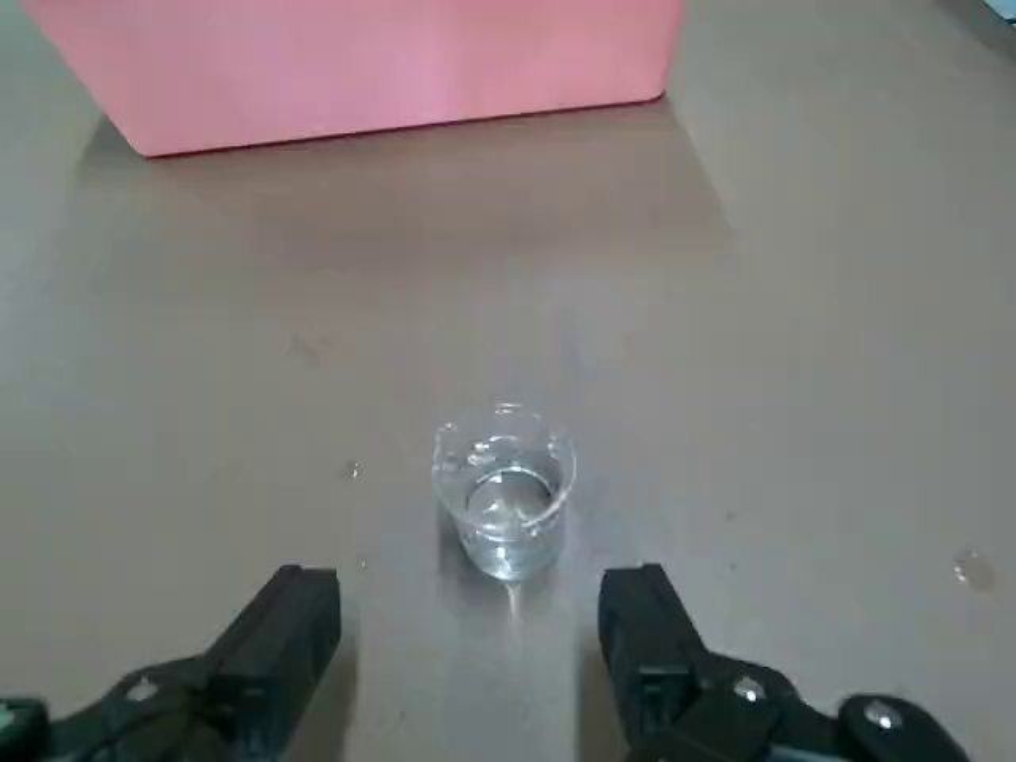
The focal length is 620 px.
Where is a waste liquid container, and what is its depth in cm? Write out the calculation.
Location: (367, 64)
Edges: (78, 78), (665, 78)
Size in the image = 665 − 78 = 587 px
Actual size ≈ 29.7 cm
Distance from the camera = focal length × actual size ÷ size in the image = 620 × 29.7 ÷ 587 = 31.4 cm
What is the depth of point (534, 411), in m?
0.229
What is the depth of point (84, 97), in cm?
38.3
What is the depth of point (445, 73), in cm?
31.4
